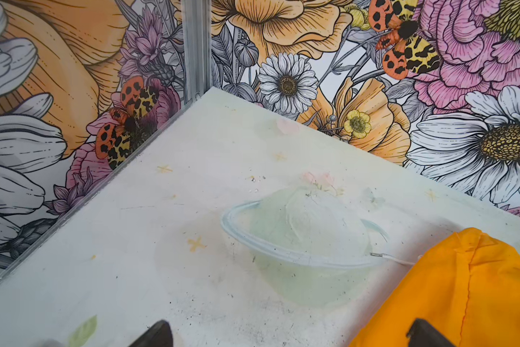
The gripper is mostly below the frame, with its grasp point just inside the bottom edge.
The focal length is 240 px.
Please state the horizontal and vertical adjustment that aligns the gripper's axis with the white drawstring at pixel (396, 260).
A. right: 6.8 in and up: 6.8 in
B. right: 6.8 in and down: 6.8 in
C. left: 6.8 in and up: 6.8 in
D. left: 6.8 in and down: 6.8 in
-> B.
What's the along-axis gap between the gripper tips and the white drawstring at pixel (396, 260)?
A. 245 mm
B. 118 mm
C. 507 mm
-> A.
